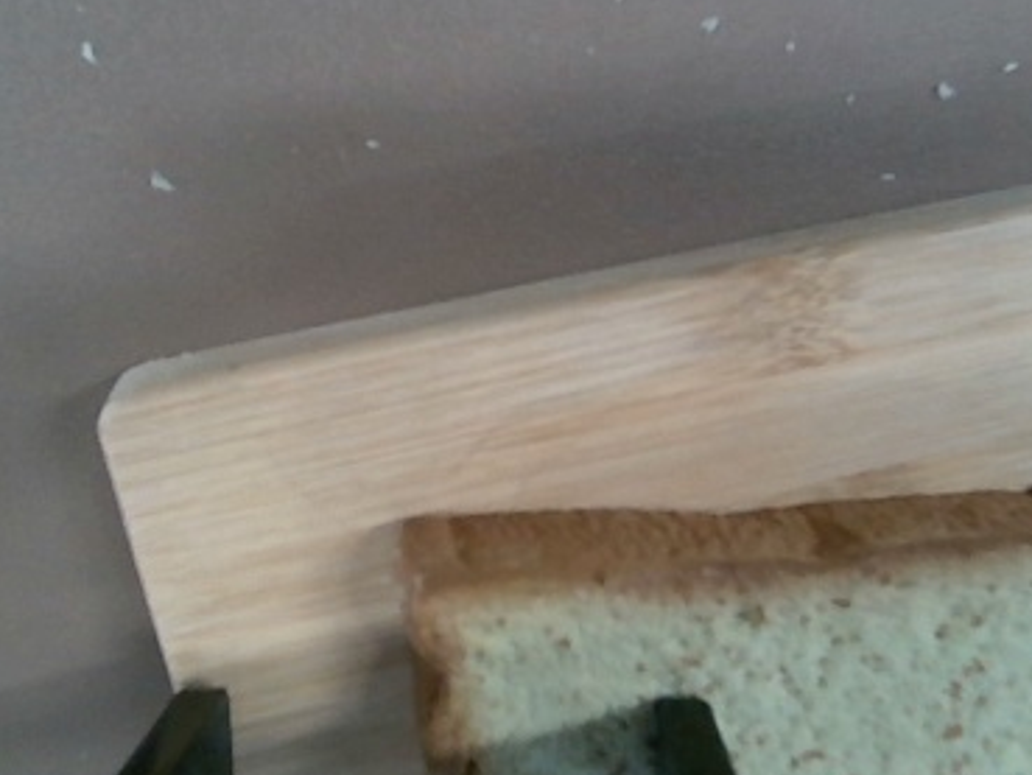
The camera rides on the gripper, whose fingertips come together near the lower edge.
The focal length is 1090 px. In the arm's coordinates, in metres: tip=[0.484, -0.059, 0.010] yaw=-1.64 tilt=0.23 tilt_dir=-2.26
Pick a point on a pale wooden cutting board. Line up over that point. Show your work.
Pale wooden cutting board: pixel (795, 376)
Going straight down, the gripper lands at: (450, 745)
Error right in the image ≈ 0.053 m
Error up in the image ≈ 0.055 m
Image right, in the arm's axes = (cos(yaw), sin(yaw)) = (cos(-1.64), sin(-1.64)) = (-0.069, -0.998)
Image up, in the arm's axes = (-sin(yaw), cos(yaw)) = (0.998, -0.069)
Move = error right * image right + error up * image up = 0.053 * (-0.069, -0.998) + 0.055 * (0.998, -0.069) = (0.051, -0.057) m
Target = tip + move = (0.484, -0.059) + (0.051, -0.057) = (0.535, -0.116) m
Distance to move = sqrt(0.051^2 + (-0.057)^2) = 0.076 m
Already lined up (within 0.02 m)? 0.076 >= 0.02, so no
